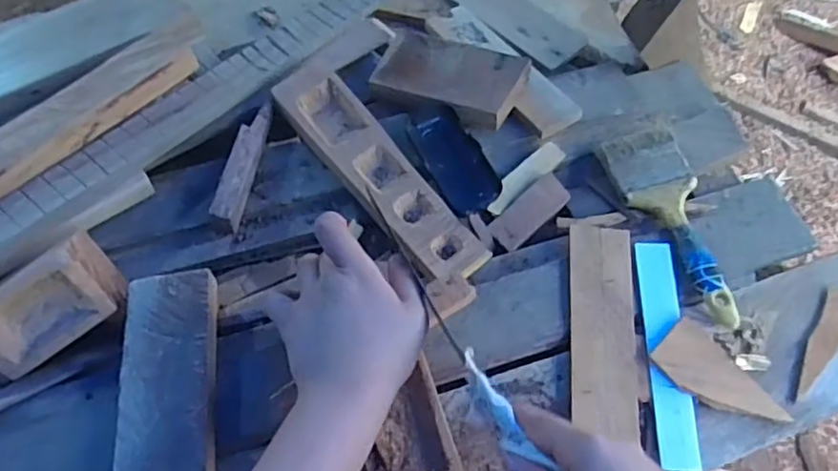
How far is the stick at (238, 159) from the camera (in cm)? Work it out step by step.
Opposite edges: (268, 101), (224, 230)
Actual size across the line of sight ≈ 12.4 cm
Size in pixels = √((268 − 224)² + (230 − 101)²) = 136 px
Focal length ≈ 660 px
Distance = focal length × actual size / size in pixels = 660 × 12.4 / 136 = 60.2 cm
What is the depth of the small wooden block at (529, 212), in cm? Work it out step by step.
Opposite edges: (498, 242), (561, 184)
Actual size across the line of sight ≈ 7.8 cm
Size in pixels = √((561 − 498)² + (242 − 184)²) = 86 px
Distance = focal length × actual size / size in pixels = 660 × 7.8 / 86 = 59.9 cm
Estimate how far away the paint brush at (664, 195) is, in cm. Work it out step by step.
Opposite edges: (629, 134), (735, 329)
Actual size across the line of sight ≈ 19.5 cm
Size in pixels = √((735 − 629)² + (329 − 134)²) = 222 px
Distance = focal length × actual size / size in pixels = 660 × 19.5 / 222 = 58.0 cm
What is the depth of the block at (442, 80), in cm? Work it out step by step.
Opposite edges: (378, 62), (518, 96)
Actual size across the line of sight ≈ 14.0 cm
Size in pixels = √((518 − 378)² + (96 − 62)²) = 144 px
Distance = focal length × actual size / size in pixels = 660 × 14.0 / 144 = 64.2 cm
